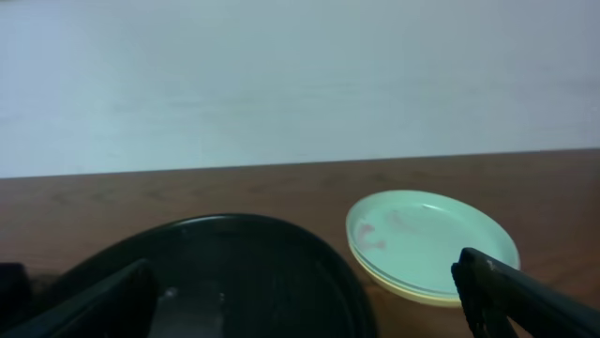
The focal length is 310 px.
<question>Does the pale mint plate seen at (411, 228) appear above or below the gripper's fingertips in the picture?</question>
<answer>above</answer>
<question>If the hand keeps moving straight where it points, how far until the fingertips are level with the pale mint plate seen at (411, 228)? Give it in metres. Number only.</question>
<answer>0.258</answer>
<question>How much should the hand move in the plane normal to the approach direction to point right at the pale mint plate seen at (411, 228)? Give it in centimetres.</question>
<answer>right 14.7; down 16.6</answer>
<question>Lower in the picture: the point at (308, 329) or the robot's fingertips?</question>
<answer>the point at (308, 329)</answer>
